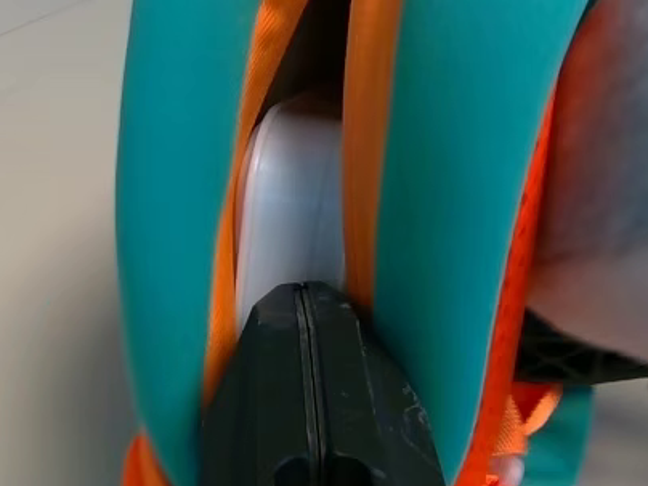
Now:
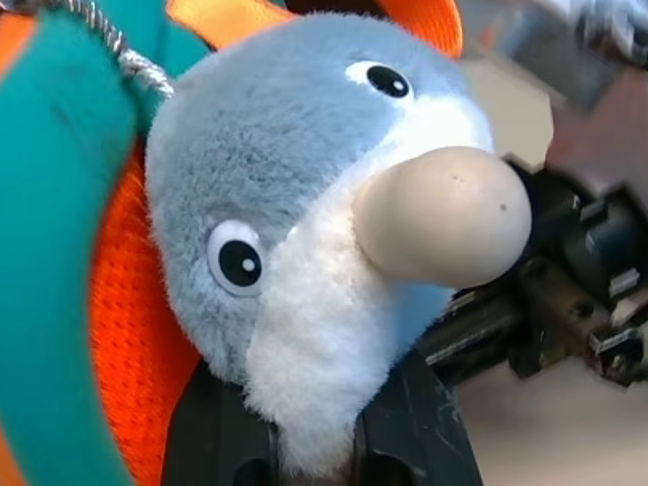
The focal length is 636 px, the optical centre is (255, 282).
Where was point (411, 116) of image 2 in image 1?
out of view
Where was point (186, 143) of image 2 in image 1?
moved
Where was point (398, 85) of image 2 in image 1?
out of view
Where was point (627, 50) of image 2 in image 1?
out of view
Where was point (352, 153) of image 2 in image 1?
out of view
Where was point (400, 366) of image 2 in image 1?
on the gripper
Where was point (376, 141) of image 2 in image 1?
out of view
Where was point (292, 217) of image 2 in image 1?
out of view
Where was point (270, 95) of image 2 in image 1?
out of view
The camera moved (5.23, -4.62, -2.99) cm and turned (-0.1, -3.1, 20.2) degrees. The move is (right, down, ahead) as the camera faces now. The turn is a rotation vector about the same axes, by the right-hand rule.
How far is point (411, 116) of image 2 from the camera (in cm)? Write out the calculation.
Match in image 1: out of view, so can't triangulate
Estimated depth ≈ 8.9 cm
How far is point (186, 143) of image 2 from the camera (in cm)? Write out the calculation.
Match in image 1: it moved, so can't triangulate
Estimated depth ≈ 9.6 cm
